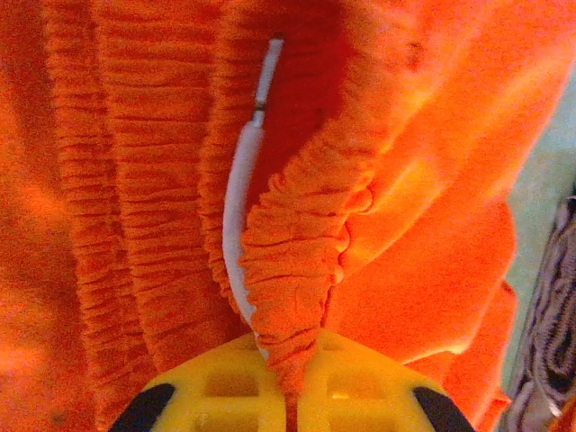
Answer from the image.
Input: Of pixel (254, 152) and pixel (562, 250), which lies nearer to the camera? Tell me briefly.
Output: Looks like pixel (254, 152).
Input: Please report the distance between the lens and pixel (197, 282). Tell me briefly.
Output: Its depth is about 4.0 inches.
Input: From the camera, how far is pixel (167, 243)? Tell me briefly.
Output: Somewhere near 3.9 inches.
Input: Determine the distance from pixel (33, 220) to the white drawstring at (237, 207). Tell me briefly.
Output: Around 2.3 inches.
